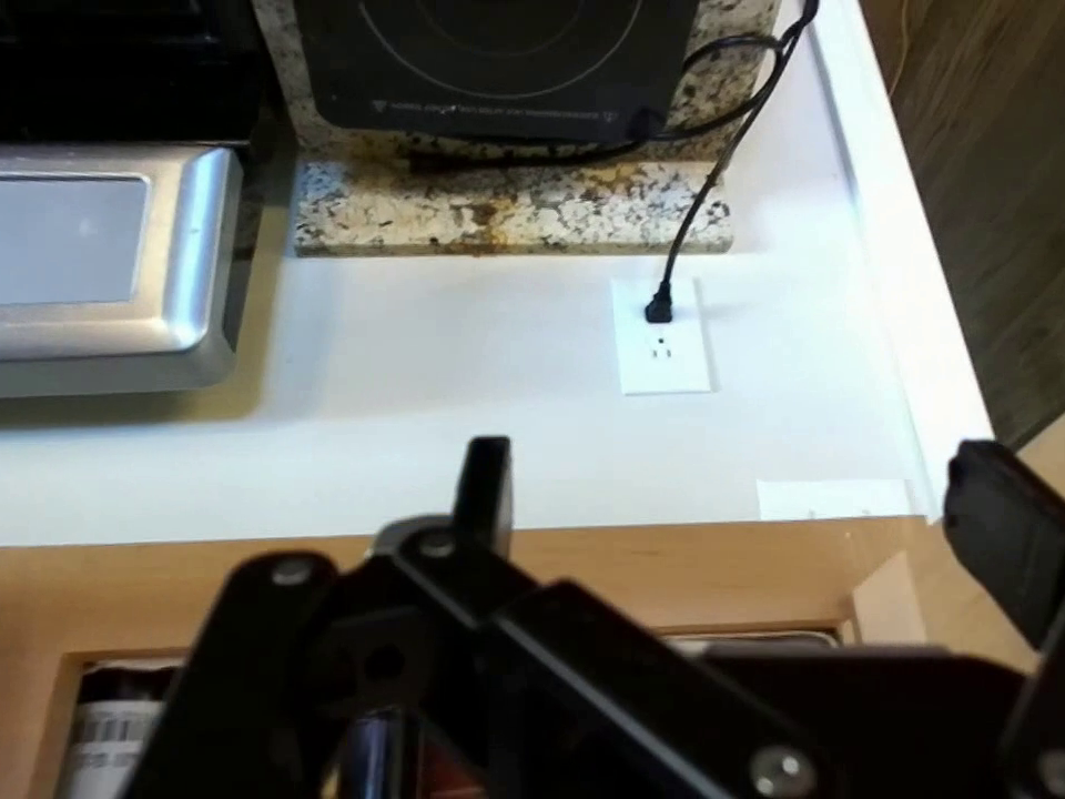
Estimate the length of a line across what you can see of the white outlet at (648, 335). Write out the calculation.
True size ≈ 8.4 cm
Endpoints: (614, 339), (705, 331)
Apparent size = √((705 - 614)² + (339 - 331)²) = 91 px
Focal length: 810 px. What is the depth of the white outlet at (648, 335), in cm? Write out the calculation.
Distance from the camera = focal length · true size / apparent size = 810 · 8.4 / 91 = 74.8 cm
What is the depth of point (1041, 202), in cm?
228.4
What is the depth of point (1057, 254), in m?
2.496
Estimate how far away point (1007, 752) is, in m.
0.072
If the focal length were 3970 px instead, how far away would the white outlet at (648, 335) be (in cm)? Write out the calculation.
Distance from the camera = focal length · true size / apparent size = 3970 · 8.4 / 91 = 366.5 cm
